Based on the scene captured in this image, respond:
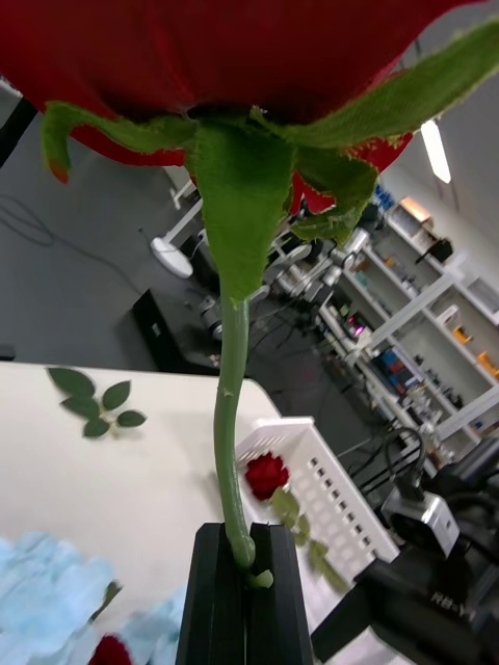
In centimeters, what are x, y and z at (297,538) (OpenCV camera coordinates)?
(9.0, 36.7, 72.2)

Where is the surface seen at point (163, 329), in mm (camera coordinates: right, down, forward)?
(-491, -17, 2406)

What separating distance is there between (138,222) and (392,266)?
11.479 feet

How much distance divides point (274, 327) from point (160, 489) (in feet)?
12.839

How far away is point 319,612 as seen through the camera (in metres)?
0.636

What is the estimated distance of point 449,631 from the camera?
0.272 metres

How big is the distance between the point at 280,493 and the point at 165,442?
0.731 ft

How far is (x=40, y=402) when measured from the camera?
527 millimetres

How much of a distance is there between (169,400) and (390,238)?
5.581 meters

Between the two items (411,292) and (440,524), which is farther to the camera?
(411,292)

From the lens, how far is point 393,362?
3123mm

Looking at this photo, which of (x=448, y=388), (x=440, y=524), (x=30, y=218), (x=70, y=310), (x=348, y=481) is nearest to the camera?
(x=440, y=524)

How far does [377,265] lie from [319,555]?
5346 mm

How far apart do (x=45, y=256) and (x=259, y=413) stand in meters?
1.845

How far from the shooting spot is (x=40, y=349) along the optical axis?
1747mm

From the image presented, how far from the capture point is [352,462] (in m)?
3.405

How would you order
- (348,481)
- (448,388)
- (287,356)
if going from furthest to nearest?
(448,388), (287,356), (348,481)

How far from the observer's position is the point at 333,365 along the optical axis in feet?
15.961

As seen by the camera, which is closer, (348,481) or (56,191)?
(348,481)

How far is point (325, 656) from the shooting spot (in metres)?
0.306

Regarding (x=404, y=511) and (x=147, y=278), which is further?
(x=147, y=278)

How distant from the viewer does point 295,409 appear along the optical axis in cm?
335.9

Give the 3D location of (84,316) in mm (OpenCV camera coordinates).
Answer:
(-867, -88, 2171)
